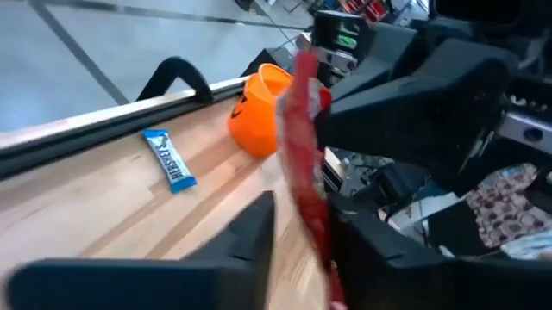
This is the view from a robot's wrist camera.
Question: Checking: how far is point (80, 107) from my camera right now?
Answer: approximately 1.328m

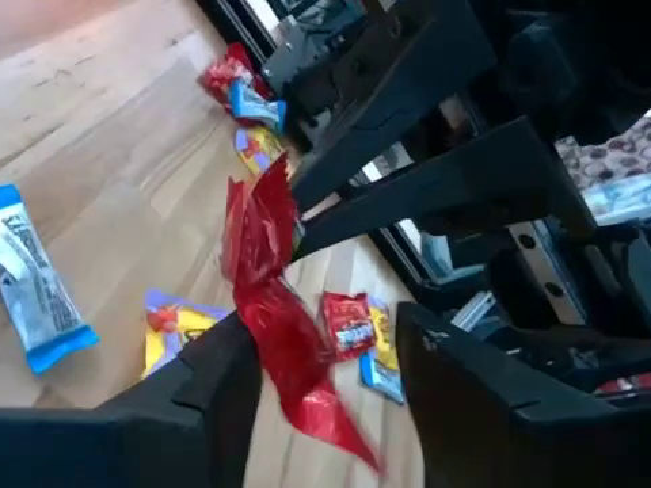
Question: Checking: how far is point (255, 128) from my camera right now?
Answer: approximately 0.447m

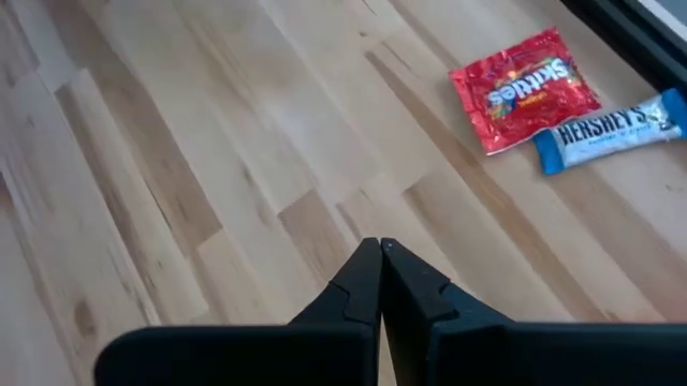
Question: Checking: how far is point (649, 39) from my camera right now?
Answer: approximately 0.231m

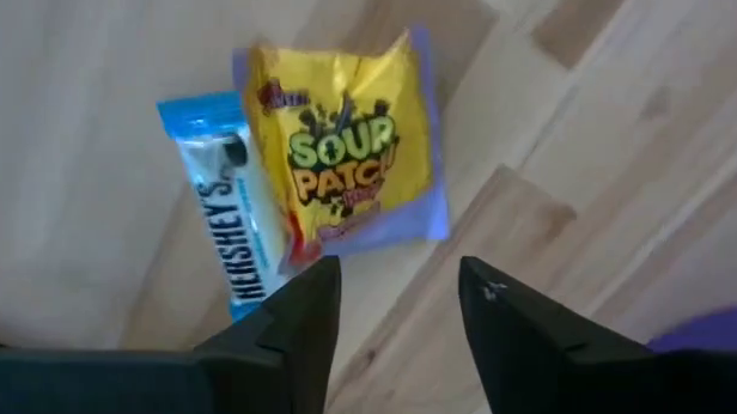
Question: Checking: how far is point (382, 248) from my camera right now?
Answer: approximately 0.162m

